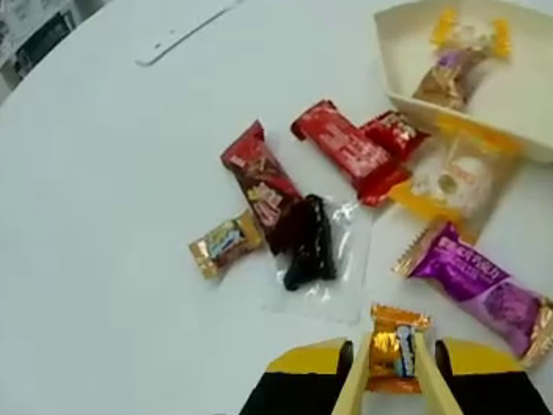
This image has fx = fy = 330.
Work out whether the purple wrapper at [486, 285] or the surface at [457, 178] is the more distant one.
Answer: The surface at [457, 178].
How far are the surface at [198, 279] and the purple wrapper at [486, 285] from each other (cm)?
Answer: About 15.6 centimetres.
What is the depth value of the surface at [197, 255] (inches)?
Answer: About 7.6 inches.
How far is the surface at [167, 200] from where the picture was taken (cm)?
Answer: About 23.3 centimetres.
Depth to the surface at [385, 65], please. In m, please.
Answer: About 0.218 metres.
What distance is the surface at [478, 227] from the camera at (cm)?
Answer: About 15.6 centimetres.
